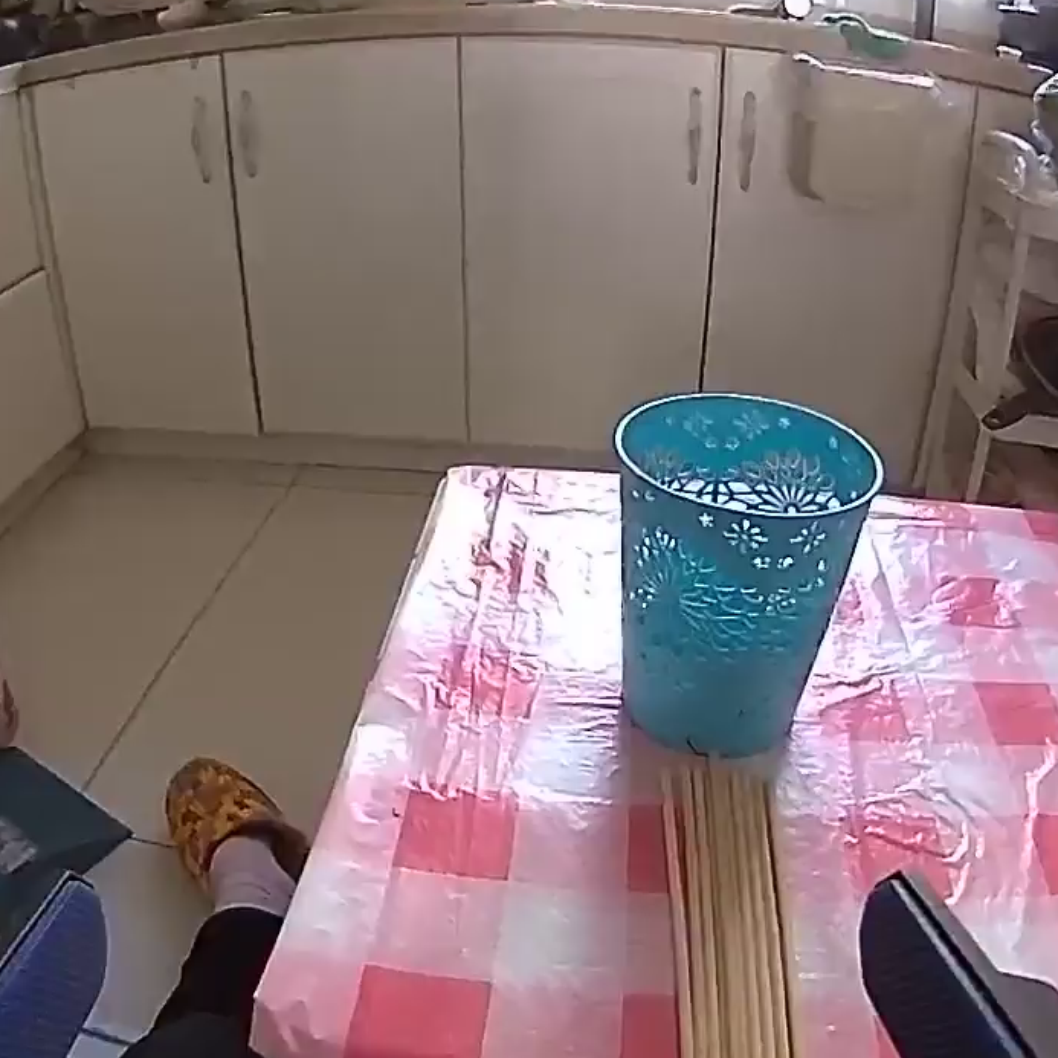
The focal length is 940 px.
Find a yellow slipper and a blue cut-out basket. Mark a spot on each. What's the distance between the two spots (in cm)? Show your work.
Yellow slipper: pixel (208, 805), depth ≈ 94.0 cm
Blue cut-out basket: pixel (742, 632), depth ≈ 43.6 cm
Offset across the image ≈ 44.8 cm
Depth offset = 94.0 − 43.6 = 50.4 cm
Straight-line distance = √(offset across the image² + depth offset²) = √(44.8² + 50.4²) = 67.4 cm
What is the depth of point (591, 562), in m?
0.642
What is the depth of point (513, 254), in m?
1.345
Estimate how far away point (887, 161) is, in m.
1.043
